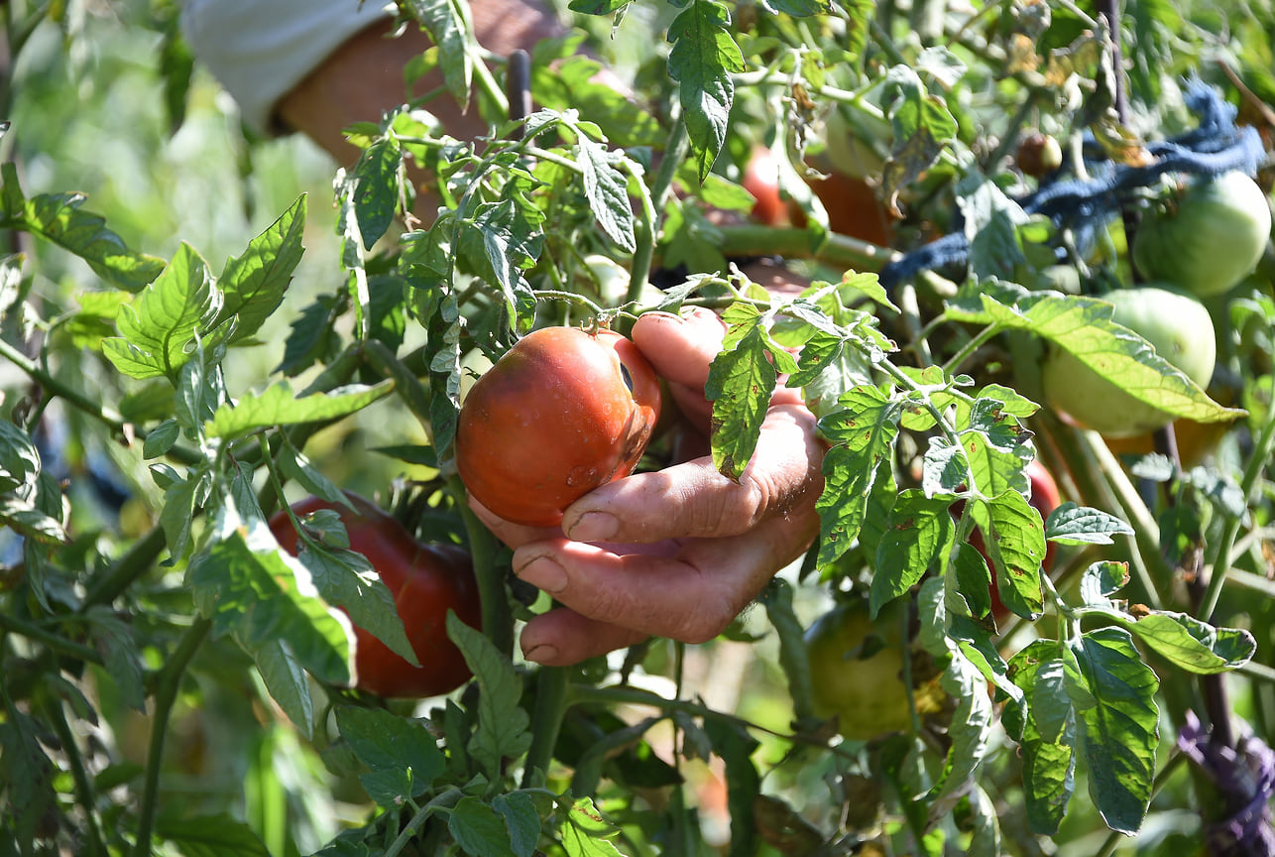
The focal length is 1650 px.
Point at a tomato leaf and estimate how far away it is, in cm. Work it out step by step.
Pixel: (1092, 343)
Opposite edges: (964, 290), (1242, 415)
Size in the image = sqrt((1242 - 964)^2 + (415 - 290)^2) = 305 px
Actual size: about 9.8 cm
Distance = focal length * actual size / size in the image = 1650 * 9.8 / 305 = 53.0 cm
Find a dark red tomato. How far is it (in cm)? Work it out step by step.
Pixel: (410, 592)
Opposite edges: (347, 492), (454, 688)
Size in the image = sqrt((454 - 347)^2 + (688 - 492)^2) = 223 px
Actual size: about 8.1 cm
Distance = focal length * actual size / size in the image = 1650 * 8.1 / 223 = 59.9 cm
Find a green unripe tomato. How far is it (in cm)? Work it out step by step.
Pixel: (1168, 340)
Opposite edges: (1065, 415), (1204, 306)
Size in the image = sqrt((1204 - 1065)^2 + (415 - 306)^2) = 177 px
Actual size: about 6.5 cm
Distance = focal length * actual size / size in the image = 1650 * 6.5 / 177 = 60.6 cm
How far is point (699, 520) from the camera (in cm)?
49.4
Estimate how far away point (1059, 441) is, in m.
0.652
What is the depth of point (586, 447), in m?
0.490
